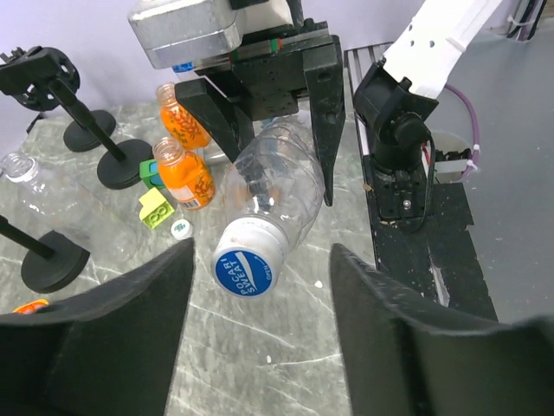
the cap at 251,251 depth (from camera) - 0.135 m
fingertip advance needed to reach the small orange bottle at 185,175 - 0.257 m
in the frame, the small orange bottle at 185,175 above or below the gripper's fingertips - above
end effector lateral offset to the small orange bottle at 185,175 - left by 0.124 m
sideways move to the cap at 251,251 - left by 0.004 m
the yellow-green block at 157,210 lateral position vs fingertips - left by 0.179 m
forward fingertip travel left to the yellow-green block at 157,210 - 0.246 m
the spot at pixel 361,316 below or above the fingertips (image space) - below
